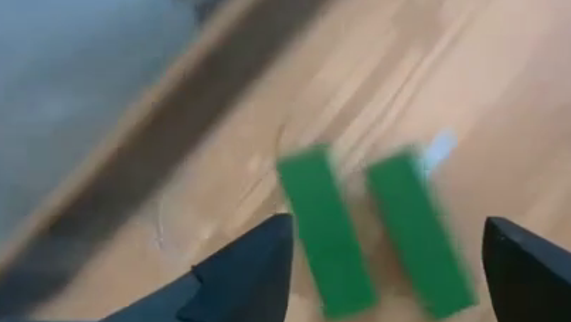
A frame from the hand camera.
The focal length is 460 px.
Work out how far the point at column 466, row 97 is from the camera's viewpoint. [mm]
209

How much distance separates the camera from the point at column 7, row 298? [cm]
22.6

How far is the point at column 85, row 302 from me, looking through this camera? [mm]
223

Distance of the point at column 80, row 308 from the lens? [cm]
22.3

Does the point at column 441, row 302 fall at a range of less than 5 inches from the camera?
Nope

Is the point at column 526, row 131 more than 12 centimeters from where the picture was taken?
Yep

